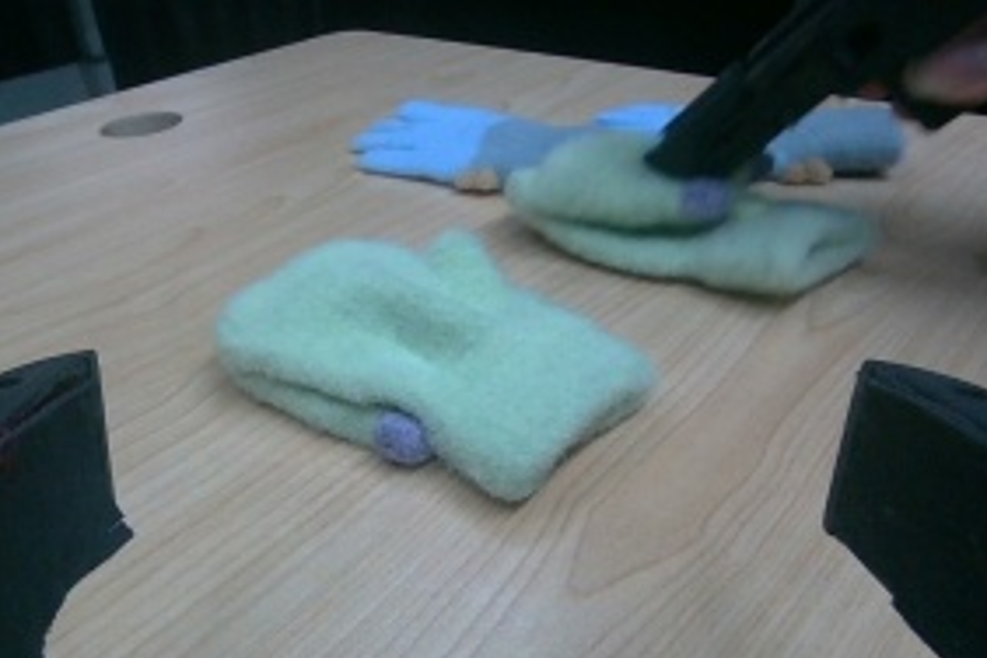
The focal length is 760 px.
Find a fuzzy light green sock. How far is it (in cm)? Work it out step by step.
Location: (593, 197)
Opposite edges: (528, 168), (828, 275)
Size in pixels = √((828 − 528)² + (275 − 168)²) = 319 px
Physical size ≈ 10.6 cm
Distance = focal length × physical size / size in pixels = 760 × 10.6 / 319 = 25.3 cm
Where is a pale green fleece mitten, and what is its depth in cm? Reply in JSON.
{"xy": [386, 337], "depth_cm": 20.7}
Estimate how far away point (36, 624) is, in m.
0.079
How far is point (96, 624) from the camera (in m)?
0.159
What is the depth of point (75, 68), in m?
1.623
